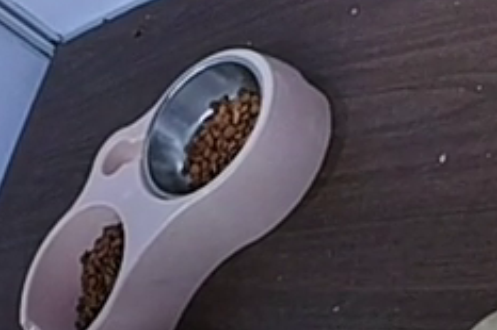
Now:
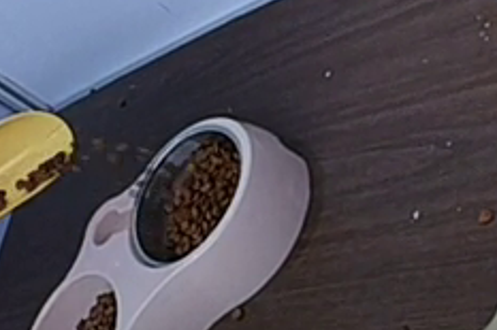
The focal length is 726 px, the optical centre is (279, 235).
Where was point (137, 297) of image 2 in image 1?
[145, 230]
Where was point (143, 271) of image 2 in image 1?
[154, 203]
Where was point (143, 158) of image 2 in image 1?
[159, 88]
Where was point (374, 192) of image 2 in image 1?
[399, 133]
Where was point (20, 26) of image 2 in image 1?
out of view
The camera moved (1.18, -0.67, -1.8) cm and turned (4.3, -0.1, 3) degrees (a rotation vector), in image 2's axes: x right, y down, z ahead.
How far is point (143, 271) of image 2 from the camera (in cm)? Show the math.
In image 1: (154, 203)
Lens distortion: small
With the camera's turn undone = (154, 203) rotated by (-4.3, 0.1, -3) degrees = (155, 264)
Parallax in x = 155 - 143 = 12 px
Pixels from centre = 155 - 279 = -124 px
Depth = (focal length * move right - pixels from centre * move ahead) / parallax = (726 * 1.18 - (-124) * (-1.8)) / 12 = (856.68 - 223.2) / 12 = 633.48 / 12 = 52.8 cm
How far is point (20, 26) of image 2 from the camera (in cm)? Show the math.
In image 1: out of view, so can't triangulate
Depth by eye ~ 84.1 cm
